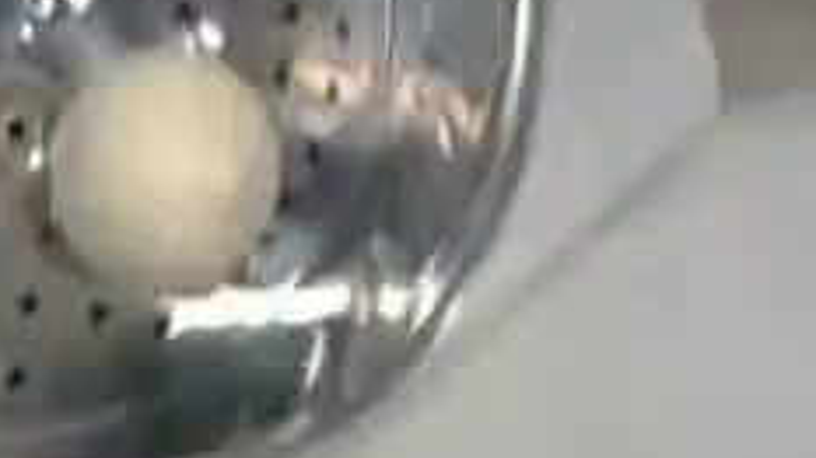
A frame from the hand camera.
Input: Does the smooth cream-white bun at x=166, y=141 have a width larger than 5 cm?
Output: yes
